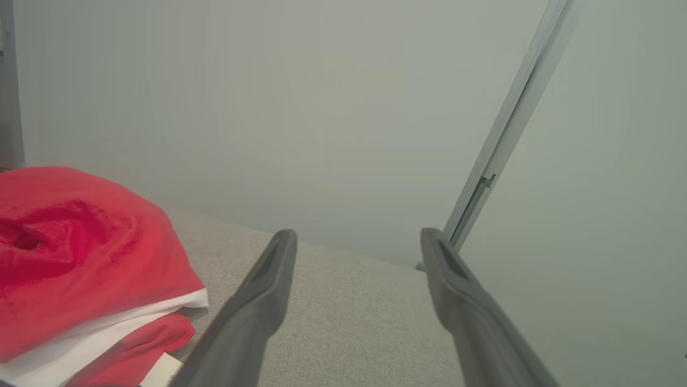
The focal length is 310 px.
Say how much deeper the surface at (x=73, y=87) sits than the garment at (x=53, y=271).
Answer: I'd say 414 mm.
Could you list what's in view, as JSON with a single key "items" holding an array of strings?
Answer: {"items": ["red and white fabric", "two grey gripper fingers", "speckled grey-beige surface", "pale wall panels", "metallic strip between the panels"]}
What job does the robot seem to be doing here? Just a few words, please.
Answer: Possibly handling or picking up fabric
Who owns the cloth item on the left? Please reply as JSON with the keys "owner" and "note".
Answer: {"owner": null, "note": "The photo doesn't show who owns it, so I can't tell."}
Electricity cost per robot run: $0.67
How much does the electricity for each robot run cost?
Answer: The electricity costs $0.67 per robot run.
